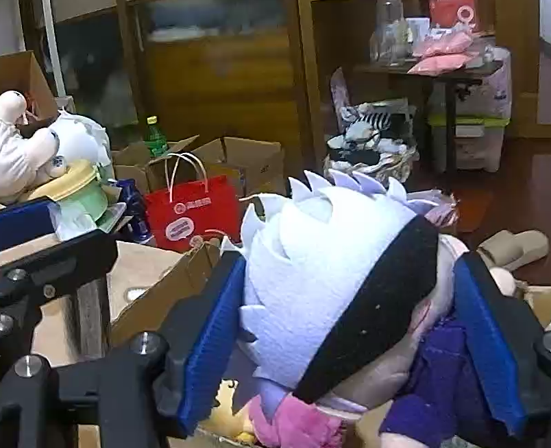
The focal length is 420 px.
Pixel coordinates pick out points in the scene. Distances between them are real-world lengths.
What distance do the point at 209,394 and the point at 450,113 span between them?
1224mm

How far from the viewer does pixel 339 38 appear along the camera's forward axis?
4.371 feet

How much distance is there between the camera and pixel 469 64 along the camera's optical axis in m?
0.951

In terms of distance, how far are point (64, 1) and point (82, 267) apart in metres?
1.807

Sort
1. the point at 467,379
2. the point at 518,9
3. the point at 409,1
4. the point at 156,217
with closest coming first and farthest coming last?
the point at 467,379, the point at 156,217, the point at 409,1, the point at 518,9

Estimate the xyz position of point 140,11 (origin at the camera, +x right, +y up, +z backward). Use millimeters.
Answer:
(-545, 769, -1403)

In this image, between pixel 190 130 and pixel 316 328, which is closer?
pixel 316 328

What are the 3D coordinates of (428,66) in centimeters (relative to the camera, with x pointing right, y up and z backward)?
(37.7, 38.7, -94.8)

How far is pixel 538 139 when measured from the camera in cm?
163.2

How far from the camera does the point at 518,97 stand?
60.80 inches

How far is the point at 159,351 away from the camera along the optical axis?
8.3 cm

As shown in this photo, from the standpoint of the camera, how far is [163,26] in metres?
1.430

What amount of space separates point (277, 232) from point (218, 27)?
144.3 centimetres

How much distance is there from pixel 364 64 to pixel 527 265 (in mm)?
742

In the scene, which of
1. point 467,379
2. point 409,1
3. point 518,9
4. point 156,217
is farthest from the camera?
point 518,9

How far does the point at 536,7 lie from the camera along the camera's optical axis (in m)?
1.316

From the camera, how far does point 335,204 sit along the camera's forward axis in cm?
11.4

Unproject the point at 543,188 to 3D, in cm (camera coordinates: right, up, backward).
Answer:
(95.8, 10.0, -130.5)

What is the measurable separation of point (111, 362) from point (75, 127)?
113.0 centimetres

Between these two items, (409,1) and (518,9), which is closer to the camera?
(409,1)

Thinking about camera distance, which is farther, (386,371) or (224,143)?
(224,143)

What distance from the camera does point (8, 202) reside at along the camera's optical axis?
86.4 centimetres

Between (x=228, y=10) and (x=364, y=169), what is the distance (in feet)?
2.392
